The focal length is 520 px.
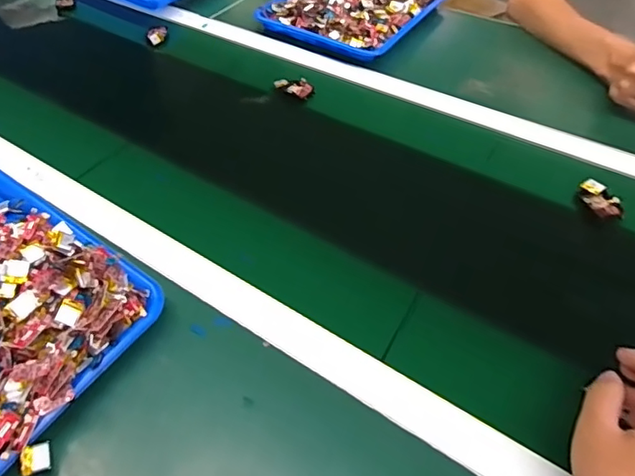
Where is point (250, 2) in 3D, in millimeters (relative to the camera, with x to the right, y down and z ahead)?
(-135, -468, 964)

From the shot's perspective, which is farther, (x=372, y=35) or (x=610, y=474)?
(x=372, y=35)

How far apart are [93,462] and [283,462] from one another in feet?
0.489

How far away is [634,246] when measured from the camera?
1.030 m

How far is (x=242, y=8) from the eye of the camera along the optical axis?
949mm

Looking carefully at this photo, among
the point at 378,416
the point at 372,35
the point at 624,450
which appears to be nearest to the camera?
the point at 624,450

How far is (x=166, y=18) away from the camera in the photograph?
0.857m

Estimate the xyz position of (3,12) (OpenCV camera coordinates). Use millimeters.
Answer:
(-717, -513, 1024)

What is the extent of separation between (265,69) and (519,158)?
45.6cm

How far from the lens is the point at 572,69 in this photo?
32.84 inches

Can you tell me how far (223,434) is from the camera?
1.459 ft

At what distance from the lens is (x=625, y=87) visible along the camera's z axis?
733 millimetres

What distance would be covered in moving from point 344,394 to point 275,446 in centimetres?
7.0

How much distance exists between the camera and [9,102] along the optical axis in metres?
0.959

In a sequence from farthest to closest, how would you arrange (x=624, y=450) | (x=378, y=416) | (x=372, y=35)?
(x=372, y=35)
(x=378, y=416)
(x=624, y=450)

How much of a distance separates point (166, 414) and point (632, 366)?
357 millimetres

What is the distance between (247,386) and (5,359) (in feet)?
0.674

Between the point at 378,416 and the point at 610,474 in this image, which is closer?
the point at 610,474

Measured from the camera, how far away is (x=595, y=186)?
2.111 ft

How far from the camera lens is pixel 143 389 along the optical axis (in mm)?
454

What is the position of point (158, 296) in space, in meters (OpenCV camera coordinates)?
(-0.151, 0.053, 0.473)

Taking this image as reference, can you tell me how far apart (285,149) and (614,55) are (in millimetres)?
620
